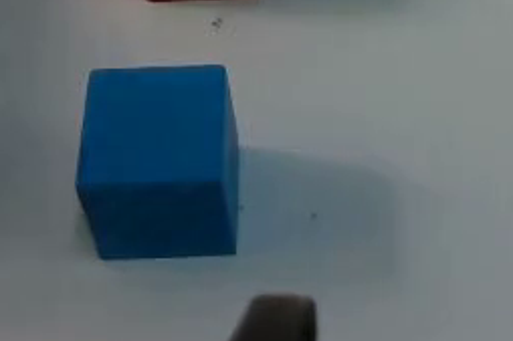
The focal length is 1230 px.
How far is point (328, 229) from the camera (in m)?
0.458
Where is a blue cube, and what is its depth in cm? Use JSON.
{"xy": [160, 146], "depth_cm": 42.2}
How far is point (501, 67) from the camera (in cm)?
50.9
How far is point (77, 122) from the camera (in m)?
0.494
